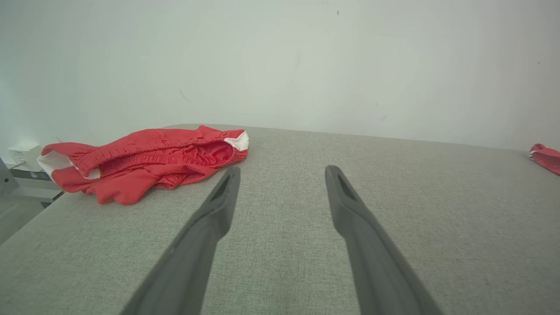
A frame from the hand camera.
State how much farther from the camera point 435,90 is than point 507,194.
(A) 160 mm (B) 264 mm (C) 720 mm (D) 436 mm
(B) 264 mm
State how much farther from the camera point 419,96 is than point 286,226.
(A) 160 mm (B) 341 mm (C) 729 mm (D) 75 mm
(B) 341 mm
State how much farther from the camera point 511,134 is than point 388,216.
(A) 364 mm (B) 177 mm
(A) 364 mm
